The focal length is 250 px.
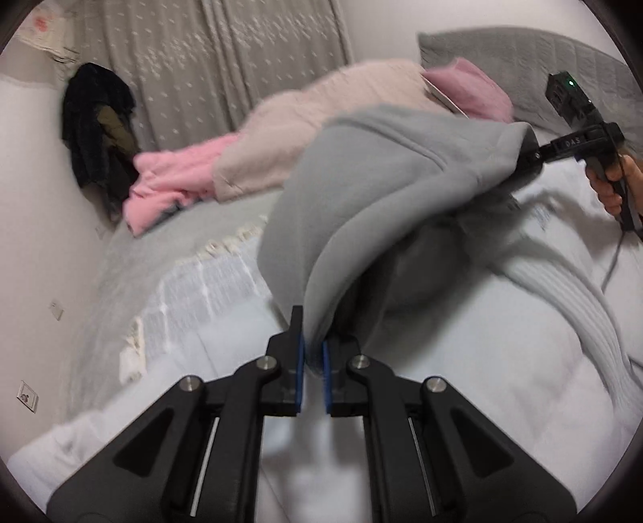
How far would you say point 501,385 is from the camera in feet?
0.334

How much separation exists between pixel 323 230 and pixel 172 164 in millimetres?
787

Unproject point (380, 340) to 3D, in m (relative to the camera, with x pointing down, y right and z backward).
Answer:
(0.054, 0.041, -0.142)

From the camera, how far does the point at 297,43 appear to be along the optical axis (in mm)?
1643

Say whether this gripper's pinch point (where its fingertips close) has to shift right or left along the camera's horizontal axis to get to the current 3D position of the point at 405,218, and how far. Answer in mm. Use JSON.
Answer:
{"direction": "right", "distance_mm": 32}

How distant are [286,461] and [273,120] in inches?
34.35

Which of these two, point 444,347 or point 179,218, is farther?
point 179,218

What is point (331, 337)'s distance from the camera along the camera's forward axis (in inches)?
3.57

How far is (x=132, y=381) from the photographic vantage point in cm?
20.8

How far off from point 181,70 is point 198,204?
5.575ft

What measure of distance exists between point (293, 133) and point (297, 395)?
0.705 meters

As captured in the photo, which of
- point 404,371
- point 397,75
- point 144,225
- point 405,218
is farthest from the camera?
point 397,75

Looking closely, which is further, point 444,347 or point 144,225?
point 144,225

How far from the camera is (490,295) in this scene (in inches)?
6.17

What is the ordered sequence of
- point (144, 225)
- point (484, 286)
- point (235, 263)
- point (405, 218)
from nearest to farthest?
1. point (405, 218)
2. point (484, 286)
3. point (235, 263)
4. point (144, 225)

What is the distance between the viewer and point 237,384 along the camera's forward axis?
0.214ft

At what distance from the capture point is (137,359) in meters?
0.235

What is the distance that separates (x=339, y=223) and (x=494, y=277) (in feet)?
0.549

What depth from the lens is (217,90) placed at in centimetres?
160.4

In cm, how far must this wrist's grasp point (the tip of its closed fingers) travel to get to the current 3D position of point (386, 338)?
5.0

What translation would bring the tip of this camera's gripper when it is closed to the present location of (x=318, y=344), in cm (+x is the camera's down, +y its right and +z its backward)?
(0.0, 0.2, 4.1)

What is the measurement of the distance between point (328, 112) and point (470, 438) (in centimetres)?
82.5

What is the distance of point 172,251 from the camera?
0.459 m

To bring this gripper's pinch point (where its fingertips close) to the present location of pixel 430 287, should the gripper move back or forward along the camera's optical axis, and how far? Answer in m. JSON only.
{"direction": "forward", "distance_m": 0.033}

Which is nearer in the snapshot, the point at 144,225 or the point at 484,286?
the point at 484,286

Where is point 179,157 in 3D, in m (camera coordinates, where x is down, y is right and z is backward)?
(-0.326, -0.456, -0.709)

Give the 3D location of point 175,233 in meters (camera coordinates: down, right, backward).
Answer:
(-0.050, -0.337, -0.534)
